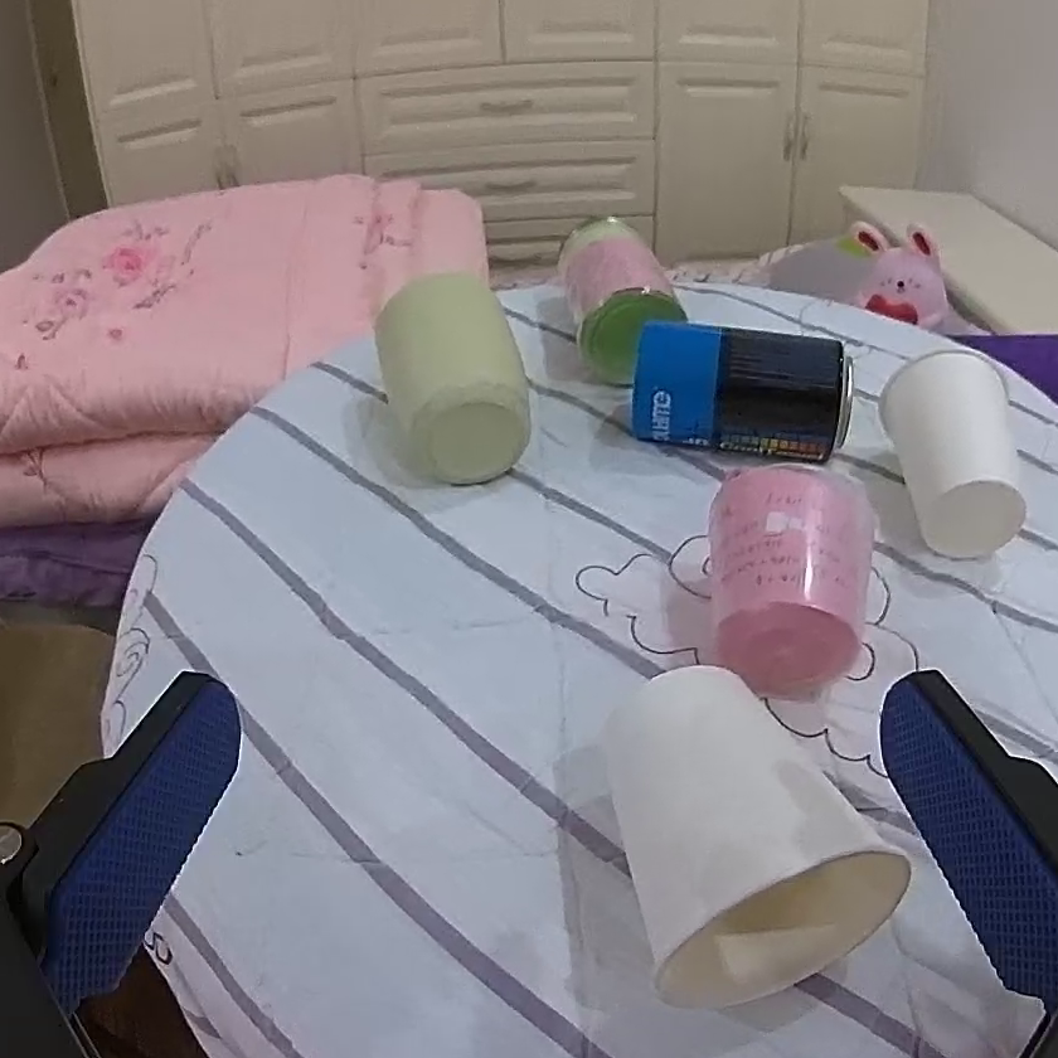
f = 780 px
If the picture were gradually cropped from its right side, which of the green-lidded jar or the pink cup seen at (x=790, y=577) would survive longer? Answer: the green-lidded jar
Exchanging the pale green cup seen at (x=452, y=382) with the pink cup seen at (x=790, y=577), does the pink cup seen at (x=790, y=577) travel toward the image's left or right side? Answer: left
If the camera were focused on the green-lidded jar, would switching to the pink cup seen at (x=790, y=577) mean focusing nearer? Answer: yes
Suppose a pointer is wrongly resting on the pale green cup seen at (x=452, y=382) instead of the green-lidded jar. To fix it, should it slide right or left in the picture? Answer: right
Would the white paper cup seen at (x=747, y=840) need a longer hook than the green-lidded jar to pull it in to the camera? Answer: no
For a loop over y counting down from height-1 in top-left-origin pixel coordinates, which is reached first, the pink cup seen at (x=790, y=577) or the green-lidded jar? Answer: the pink cup
